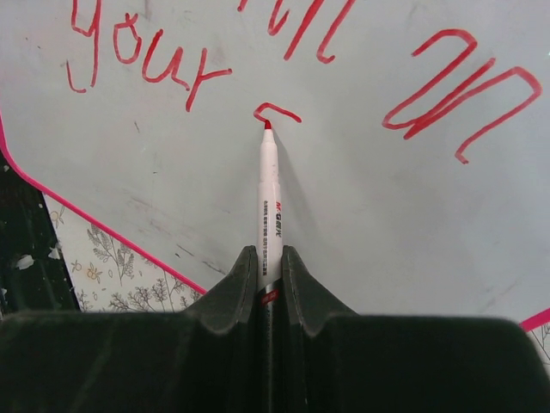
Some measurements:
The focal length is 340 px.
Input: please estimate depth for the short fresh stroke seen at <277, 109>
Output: Depth: 0.154 m.
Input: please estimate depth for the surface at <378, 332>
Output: Depth: 0.034 m.
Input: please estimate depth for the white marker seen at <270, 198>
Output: Depth: 0.137 m.
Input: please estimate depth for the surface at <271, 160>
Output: Depth: 0.146 m.
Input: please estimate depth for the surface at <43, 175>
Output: Depth: 0.253 m.
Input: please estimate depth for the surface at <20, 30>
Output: Depth: 0.186 m.
